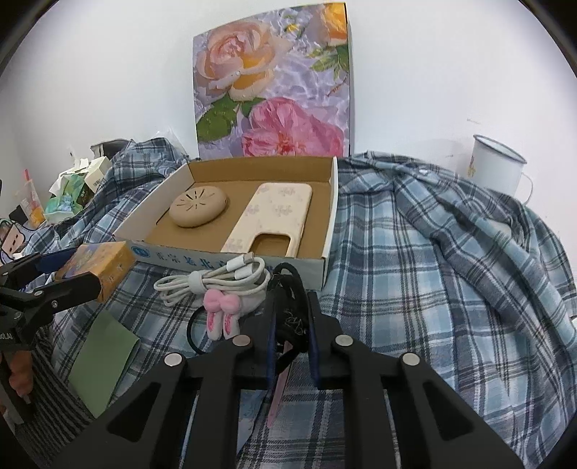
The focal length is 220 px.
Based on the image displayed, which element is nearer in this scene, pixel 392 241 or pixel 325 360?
pixel 325 360

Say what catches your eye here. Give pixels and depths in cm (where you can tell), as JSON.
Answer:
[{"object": "coiled white cable", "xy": [216, 281]}, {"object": "open cardboard box", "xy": [330, 213]}, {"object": "black hair band", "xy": [289, 285]}, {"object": "pink bow hair tie", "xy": [230, 303]}, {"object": "green card", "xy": [105, 357]}, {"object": "beige phone case", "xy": [278, 213], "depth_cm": 23.6}]

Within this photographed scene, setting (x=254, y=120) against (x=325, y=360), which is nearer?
(x=325, y=360)

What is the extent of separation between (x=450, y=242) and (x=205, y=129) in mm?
430

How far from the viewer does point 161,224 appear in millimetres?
265

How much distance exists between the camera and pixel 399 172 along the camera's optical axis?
0.248 metres

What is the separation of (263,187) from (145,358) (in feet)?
0.768

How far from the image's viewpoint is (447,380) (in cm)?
9.5

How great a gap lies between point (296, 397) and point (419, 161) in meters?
0.336

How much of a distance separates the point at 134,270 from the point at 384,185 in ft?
1.053

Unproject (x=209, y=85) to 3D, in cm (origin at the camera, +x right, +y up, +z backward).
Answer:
(-14.6, 28.6, -31.8)

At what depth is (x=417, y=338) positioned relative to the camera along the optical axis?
12.6 centimetres

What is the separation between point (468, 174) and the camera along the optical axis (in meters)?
0.256

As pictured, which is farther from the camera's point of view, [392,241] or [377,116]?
[377,116]

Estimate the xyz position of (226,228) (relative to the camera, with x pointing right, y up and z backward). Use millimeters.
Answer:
(-69, 14, -243)

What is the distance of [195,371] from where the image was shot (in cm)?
6.1

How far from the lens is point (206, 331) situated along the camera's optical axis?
152 mm

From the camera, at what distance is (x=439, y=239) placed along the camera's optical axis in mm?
188
